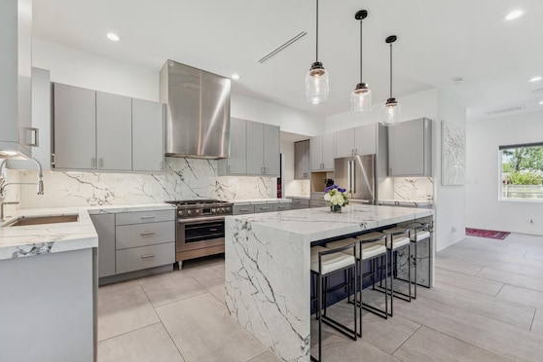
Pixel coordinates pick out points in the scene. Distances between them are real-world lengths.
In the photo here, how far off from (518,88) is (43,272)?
253 inches

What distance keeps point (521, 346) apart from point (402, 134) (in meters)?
3.36

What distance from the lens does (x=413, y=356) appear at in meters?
1.63

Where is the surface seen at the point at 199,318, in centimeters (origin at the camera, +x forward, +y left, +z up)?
(209, 64, -121)

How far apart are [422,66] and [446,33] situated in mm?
777

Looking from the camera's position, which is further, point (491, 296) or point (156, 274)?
point (156, 274)

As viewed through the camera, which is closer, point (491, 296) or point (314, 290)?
point (314, 290)

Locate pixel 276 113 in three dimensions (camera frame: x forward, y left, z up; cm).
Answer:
(506, -10, 138)

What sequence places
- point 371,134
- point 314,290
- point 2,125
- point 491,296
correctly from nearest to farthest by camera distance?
point 2,125 < point 314,290 < point 491,296 < point 371,134

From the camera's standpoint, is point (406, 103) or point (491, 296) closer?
point (491, 296)

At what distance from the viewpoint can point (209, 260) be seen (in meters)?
3.73

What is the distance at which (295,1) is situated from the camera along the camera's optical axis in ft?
7.42

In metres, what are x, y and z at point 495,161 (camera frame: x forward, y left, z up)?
(6.17, -5.60, 0.49)

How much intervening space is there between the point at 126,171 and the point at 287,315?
267 centimetres

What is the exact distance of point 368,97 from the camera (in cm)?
245

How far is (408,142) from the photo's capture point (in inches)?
169

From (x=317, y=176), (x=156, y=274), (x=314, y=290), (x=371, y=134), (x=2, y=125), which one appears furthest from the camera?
(x=317, y=176)

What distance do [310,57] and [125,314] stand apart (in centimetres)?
354

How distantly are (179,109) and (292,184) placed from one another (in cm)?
347

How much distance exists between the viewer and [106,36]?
2792 millimetres

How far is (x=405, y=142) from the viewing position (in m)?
4.34

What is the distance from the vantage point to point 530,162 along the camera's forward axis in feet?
19.0

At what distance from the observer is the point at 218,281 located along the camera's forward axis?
2.89 m
